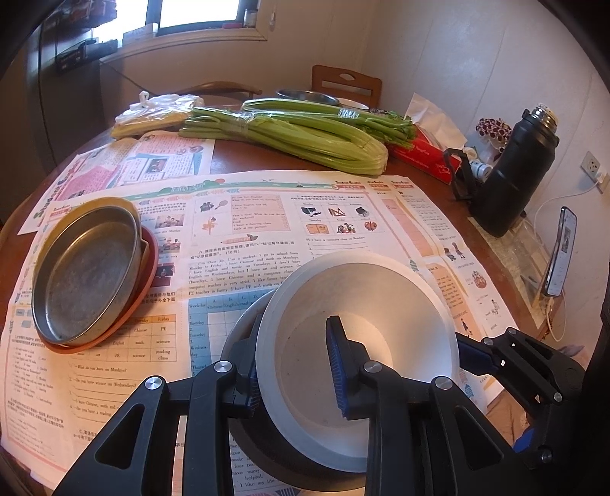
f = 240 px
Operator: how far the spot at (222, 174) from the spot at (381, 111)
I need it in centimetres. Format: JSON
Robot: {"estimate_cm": 57.1}
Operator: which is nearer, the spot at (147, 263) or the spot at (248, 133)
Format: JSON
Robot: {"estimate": "spot at (147, 263)"}
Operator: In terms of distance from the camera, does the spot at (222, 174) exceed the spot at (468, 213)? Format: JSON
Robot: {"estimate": false}
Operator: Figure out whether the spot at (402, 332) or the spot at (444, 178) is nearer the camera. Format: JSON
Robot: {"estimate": "spot at (402, 332)"}
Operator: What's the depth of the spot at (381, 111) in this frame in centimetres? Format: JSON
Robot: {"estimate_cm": 59.1}
